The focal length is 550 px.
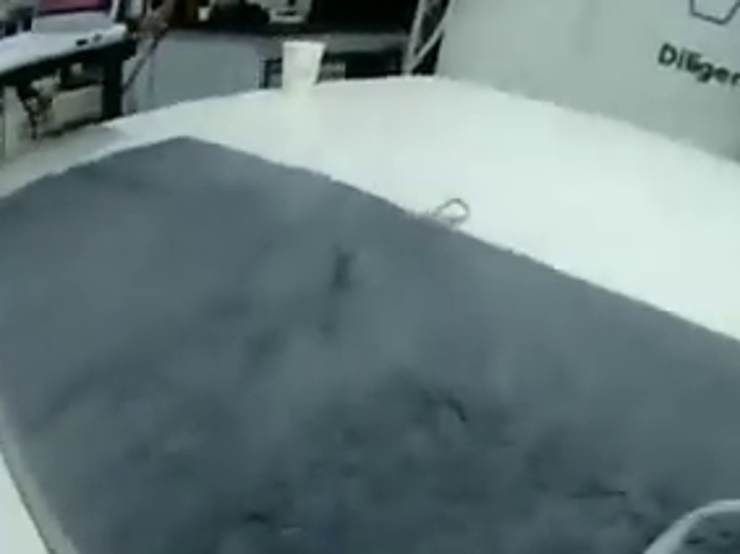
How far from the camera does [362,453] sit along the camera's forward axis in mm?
213

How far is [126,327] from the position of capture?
289 millimetres

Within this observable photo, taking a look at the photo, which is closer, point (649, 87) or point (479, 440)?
point (479, 440)

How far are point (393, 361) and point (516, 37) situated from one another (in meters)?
2.686

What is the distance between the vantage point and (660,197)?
571mm

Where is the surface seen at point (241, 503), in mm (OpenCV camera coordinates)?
(-52, 78, 189)

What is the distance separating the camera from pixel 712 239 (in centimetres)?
46.9

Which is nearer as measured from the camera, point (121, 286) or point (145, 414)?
point (145, 414)

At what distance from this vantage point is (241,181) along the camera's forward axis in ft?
1.600

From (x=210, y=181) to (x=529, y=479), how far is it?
1.287 feet

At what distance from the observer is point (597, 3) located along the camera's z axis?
2360mm

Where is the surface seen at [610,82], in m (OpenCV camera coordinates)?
(1.123, -1.007, 2.462)

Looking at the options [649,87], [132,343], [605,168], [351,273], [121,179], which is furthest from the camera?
[649,87]

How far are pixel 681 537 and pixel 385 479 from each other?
0.114 metres

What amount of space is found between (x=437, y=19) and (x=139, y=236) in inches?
104.84

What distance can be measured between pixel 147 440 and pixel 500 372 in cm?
16.9

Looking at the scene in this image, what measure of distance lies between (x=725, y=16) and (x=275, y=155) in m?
2.456

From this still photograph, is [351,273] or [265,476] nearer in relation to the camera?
[265,476]

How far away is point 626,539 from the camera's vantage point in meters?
0.168

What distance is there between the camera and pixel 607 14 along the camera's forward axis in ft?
7.698

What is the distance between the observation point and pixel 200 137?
0.639m

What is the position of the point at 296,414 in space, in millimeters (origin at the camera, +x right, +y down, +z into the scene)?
(-34, 56, 232)

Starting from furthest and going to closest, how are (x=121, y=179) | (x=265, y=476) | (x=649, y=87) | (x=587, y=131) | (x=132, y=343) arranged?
(x=649, y=87) > (x=587, y=131) > (x=121, y=179) > (x=132, y=343) > (x=265, y=476)
